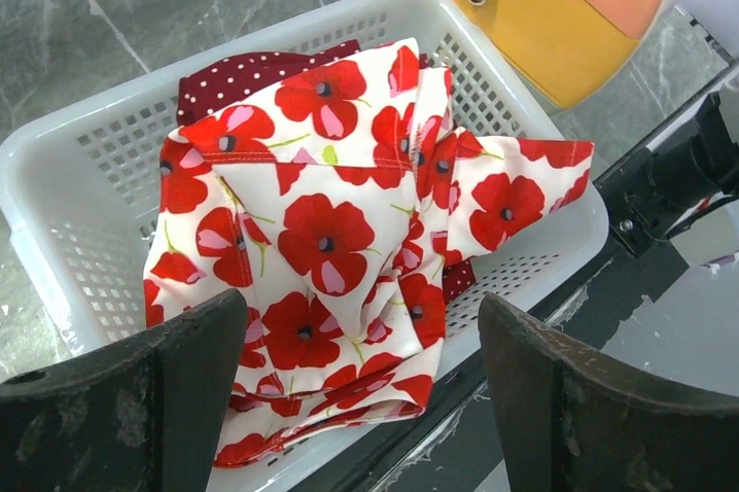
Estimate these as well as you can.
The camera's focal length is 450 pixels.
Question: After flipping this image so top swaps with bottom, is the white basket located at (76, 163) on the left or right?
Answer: left

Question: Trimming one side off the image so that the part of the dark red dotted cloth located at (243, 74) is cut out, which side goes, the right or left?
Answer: left

